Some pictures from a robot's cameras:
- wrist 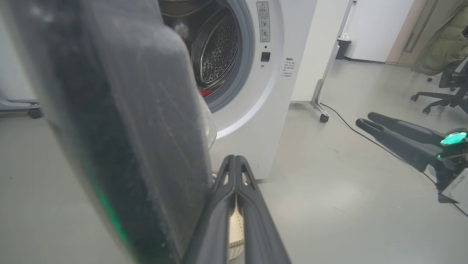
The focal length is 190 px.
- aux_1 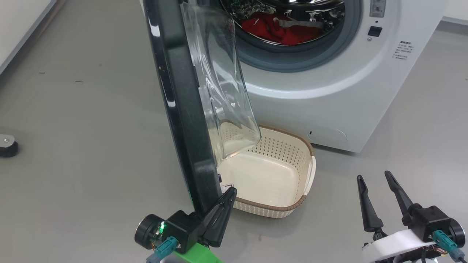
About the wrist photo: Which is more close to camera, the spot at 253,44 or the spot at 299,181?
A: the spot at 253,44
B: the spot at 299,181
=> A: the spot at 253,44
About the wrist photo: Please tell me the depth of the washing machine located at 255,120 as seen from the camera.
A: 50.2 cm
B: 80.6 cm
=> A: 50.2 cm
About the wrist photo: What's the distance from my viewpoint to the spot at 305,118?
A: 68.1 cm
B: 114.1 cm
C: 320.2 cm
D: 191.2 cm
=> B: 114.1 cm
